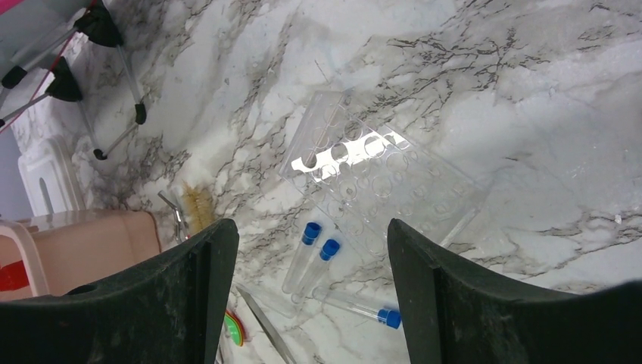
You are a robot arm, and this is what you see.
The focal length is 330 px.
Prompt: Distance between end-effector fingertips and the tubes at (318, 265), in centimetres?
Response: 16 centimetres

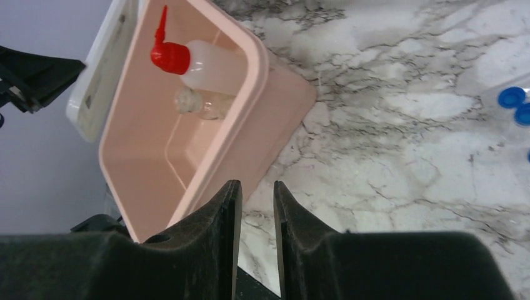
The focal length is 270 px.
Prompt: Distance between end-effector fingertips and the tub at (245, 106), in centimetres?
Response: 9 centimetres

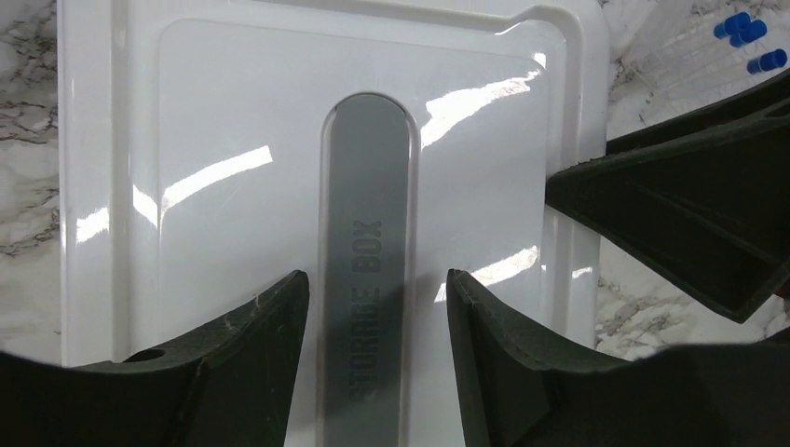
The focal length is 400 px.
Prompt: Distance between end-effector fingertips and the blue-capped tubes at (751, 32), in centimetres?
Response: 31 centimetres

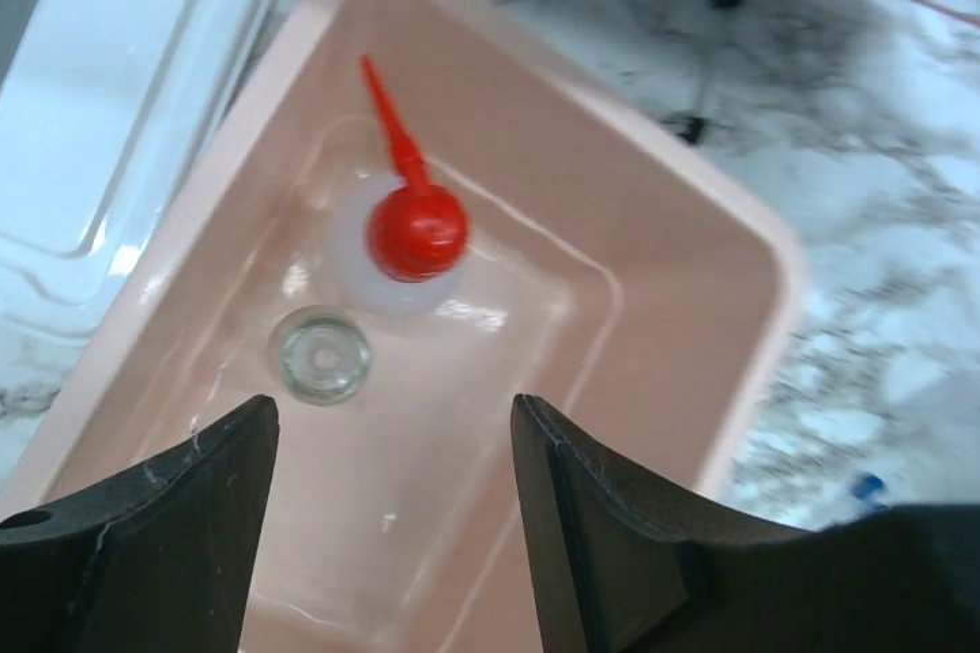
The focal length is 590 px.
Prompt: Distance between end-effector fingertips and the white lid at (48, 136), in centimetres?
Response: 24 centimetres

